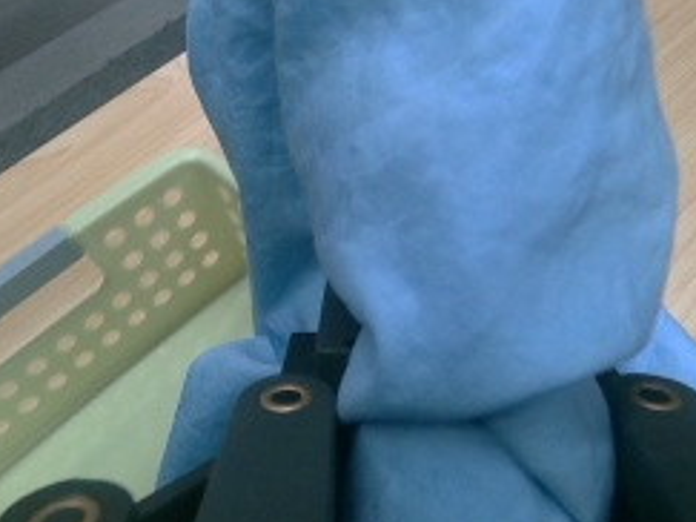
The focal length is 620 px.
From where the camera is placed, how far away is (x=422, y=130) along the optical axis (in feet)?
0.221

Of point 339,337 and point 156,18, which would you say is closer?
point 339,337

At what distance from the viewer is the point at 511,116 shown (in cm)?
6.6

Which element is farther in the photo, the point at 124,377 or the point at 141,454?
the point at 124,377

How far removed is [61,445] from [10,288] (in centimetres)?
8.7

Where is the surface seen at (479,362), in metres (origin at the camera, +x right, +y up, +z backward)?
(0.015, -0.011, -0.069)

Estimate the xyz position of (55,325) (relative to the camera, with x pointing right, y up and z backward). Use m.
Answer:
(-0.126, -0.028, -0.271)

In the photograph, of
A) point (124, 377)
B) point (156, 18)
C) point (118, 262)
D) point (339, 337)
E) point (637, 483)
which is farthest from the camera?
point (156, 18)

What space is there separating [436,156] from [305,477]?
1.43 inches

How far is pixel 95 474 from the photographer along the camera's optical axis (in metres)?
0.282

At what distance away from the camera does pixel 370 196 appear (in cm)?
7.1

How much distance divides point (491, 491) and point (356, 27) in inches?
2.14

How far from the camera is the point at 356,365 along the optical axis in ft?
0.245

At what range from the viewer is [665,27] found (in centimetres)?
39.4

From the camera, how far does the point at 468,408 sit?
71 millimetres

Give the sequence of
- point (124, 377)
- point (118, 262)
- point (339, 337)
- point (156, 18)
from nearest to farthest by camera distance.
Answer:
point (339, 337) → point (118, 262) → point (124, 377) → point (156, 18)

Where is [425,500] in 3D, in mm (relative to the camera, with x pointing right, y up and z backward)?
(9, -26, -67)

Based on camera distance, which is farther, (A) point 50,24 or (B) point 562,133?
(A) point 50,24

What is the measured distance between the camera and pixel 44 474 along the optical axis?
0.285m

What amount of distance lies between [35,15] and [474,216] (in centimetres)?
183.3

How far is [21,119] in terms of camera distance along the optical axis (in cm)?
137.2
